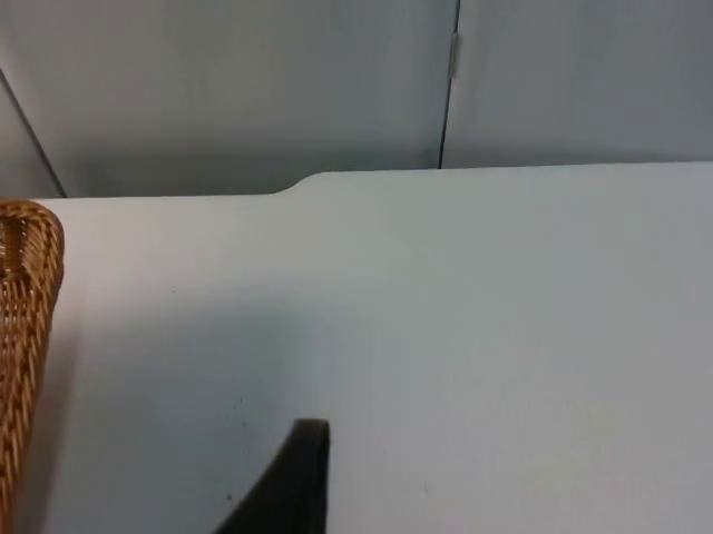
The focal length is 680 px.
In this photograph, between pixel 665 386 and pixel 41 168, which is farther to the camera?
pixel 41 168

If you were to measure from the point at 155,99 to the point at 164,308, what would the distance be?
202 millimetres

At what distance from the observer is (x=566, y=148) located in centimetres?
68.2

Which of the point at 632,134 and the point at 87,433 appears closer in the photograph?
the point at 87,433

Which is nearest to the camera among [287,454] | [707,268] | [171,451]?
[287,454]

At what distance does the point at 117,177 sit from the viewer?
2.290ft

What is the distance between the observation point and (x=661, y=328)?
0.542 m

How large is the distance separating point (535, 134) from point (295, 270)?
0.909ft

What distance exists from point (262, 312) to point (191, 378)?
79mm

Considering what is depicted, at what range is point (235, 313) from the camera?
556 millimetres

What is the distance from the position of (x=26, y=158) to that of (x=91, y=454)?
34.3 cm

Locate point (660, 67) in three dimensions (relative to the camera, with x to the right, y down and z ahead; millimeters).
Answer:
(271, -195, 609)

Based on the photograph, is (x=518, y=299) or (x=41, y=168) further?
(x=41, y=168)

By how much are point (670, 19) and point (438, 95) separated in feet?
0.656

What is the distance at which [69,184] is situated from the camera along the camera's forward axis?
2.312 feet

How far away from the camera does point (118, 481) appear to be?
46.8 cm

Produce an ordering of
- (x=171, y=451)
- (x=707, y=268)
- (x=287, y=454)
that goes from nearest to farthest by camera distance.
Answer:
(x=287, y=454)
(x=171, y=451)
(x=707, y=268)

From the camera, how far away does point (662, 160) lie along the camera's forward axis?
0.696m

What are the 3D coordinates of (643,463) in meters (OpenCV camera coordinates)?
(0.197, 0.121, 0.469)

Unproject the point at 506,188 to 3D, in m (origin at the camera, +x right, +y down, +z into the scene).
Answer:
(0.144, -0.093, 0.647)

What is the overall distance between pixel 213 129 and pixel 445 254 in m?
0.254

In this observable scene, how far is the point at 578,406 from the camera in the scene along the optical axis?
0.496 metres

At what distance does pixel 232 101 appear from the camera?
0.627 m
